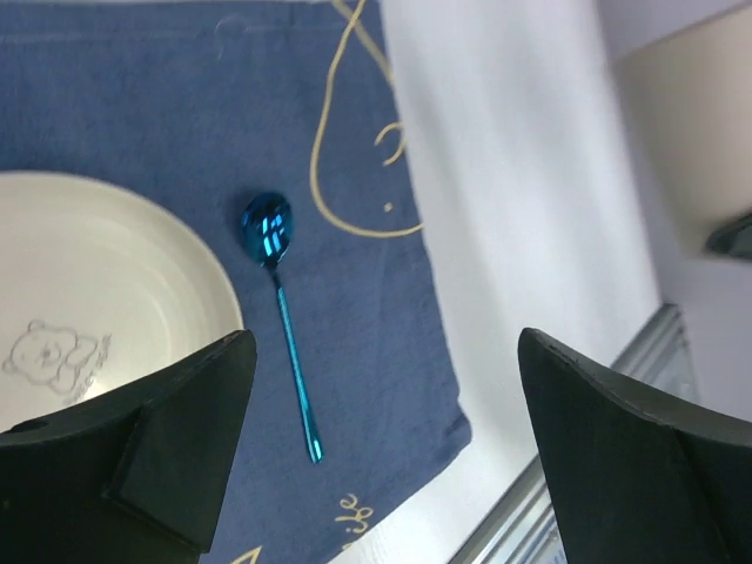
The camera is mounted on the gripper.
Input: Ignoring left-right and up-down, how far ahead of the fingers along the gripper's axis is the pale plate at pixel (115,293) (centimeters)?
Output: 8.6
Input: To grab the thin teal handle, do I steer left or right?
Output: left
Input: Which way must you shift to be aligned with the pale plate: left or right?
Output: left
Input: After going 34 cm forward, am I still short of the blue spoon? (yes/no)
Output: No
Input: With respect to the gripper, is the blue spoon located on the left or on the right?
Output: left
